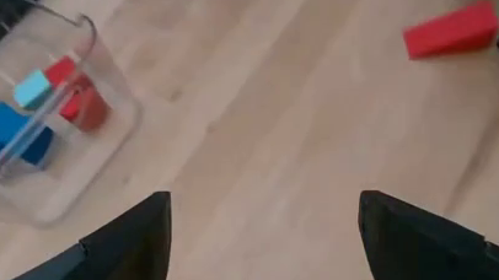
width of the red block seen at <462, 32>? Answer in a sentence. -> The width of the red block seen at <462, 32> is 3.4 centimeters.
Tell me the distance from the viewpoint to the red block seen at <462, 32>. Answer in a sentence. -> The camera is separated from the red block seen at <462, 32> by 32.0 centimeters.
